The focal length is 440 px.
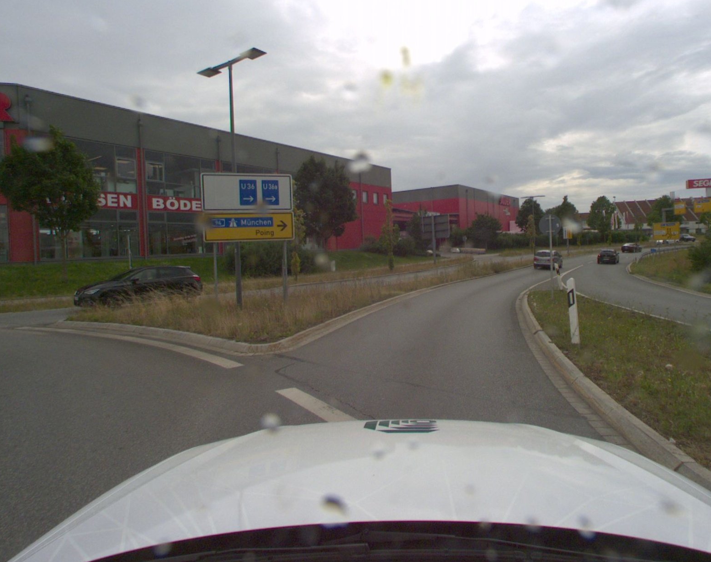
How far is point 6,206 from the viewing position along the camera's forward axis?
28266 mm

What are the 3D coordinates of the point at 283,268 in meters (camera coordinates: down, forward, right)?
(-0.93, 33.02, -5.13)

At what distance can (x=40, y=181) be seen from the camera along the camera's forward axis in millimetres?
24924

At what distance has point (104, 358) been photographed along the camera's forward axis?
768 centimetres

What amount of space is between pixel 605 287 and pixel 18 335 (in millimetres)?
21775

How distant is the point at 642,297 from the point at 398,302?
922cm

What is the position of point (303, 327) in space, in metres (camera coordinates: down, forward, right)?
(0.93, 9.31, -1.01)

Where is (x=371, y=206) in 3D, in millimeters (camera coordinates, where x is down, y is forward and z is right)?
(-9489, 56258, 2307)

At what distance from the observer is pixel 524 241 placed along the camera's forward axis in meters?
76.7

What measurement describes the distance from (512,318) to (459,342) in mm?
3692

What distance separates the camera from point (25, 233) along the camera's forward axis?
28729 millimetres

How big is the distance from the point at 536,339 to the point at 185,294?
988 cm

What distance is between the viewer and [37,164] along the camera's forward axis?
22679mm

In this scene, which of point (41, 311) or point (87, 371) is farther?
point (41, 311)

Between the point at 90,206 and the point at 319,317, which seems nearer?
the point at 319,317

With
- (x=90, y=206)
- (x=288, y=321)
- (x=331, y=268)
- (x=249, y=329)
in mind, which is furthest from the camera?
(x=331, y=268)

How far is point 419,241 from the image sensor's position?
184 ft

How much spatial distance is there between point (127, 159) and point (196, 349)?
30046 millimetres

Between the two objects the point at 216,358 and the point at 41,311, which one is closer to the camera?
the point at 216,358

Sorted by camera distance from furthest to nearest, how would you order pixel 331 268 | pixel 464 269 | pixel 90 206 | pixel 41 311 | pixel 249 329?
pixel 331 268 > pixel 464 269 > pixel 90 206 > pixel 41 311 > pixel 249 329

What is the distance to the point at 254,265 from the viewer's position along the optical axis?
31.5m

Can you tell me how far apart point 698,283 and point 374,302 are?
19.3 m

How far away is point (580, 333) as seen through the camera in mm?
7751
